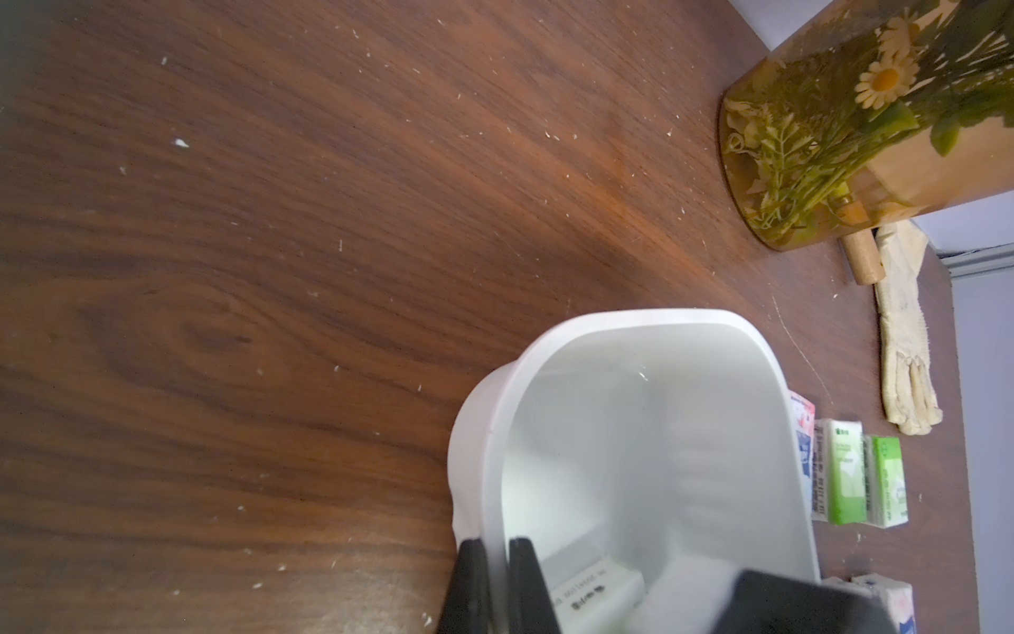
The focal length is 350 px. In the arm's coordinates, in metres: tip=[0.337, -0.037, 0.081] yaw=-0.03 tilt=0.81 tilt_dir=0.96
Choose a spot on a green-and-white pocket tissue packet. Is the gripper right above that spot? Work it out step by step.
Green-and-white pocket tissue packet: at (593, 598)
Where the gripper would land: (432, 499)
Offset right in the picture ≈ 0.077 m
Offset up in the picture ≈ -0.049 m
Picture right, in the arm's axes = (cos(yaw), sin(yaw)) = (cos(-0.03), sin(-0.03)) = (1.000, -0.030)
Picture up, in the arm's axes = (-sin(yaw), cos(yaw)) = (0.030, 1.000)
Move = offset right × picture right + offset up × picture up = 0.077 × (1.000, -0.030) + (-0.049) × (0.030, 1.000) = (0.076, -0.051) m
Goal = tip + move = (0.337, -0.037) + (0.076, -0.051) = (0.413, -0.088) m
Distance to move = √(0.076² + (-0.051)²) = 0.092 m
Lined up (within 0.02 m)? 0.092 ≥ 0.02, so no
